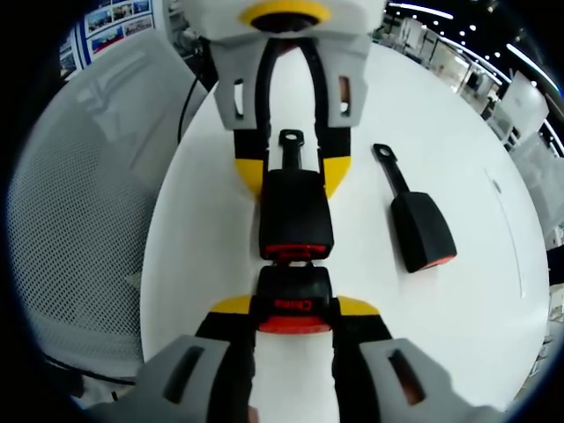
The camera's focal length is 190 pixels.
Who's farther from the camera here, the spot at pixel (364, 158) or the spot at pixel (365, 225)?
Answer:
the spot at pixel (364, 158)
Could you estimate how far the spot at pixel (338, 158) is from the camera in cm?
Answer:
around 12.9 cm
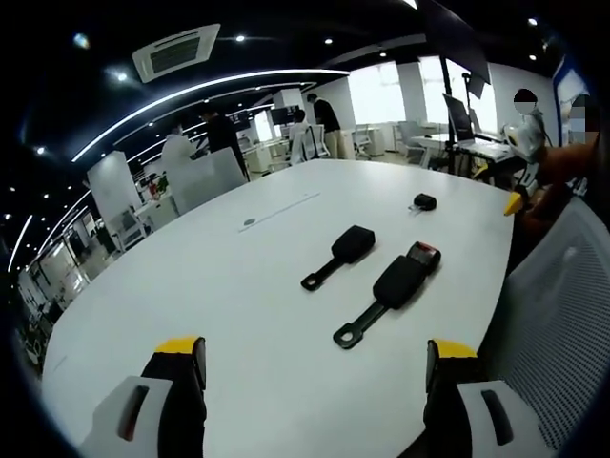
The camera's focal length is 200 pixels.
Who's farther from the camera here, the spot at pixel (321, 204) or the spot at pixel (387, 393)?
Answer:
the spot at pixel (321, 204)
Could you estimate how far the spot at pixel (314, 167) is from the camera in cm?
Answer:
around 104.4 cm
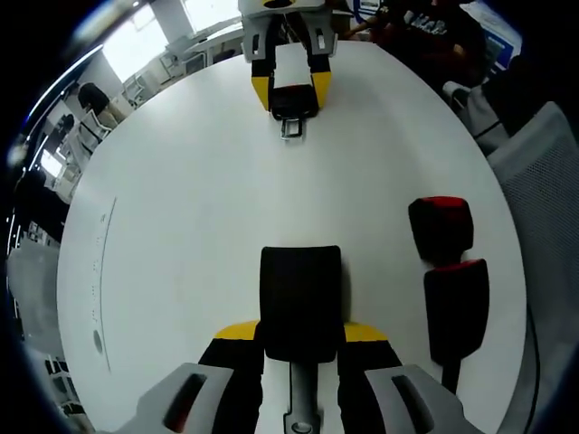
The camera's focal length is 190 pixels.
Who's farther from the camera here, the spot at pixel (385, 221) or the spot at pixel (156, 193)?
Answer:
the spot at pixel (156, 193)
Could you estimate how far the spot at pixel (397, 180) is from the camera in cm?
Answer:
around 15.5 cm
